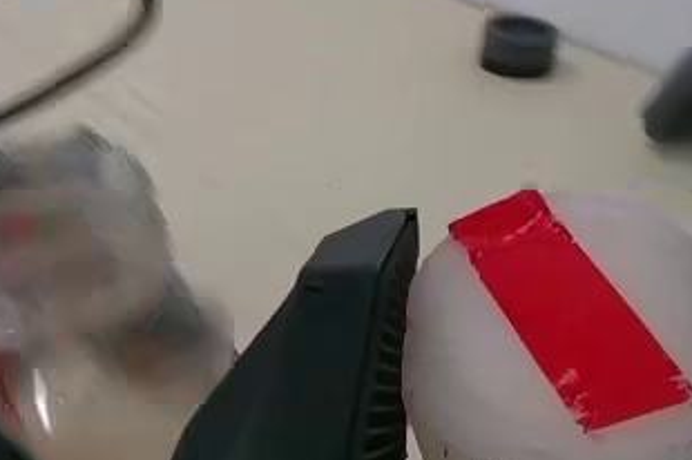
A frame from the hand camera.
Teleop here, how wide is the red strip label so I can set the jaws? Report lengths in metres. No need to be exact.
0.01 meters
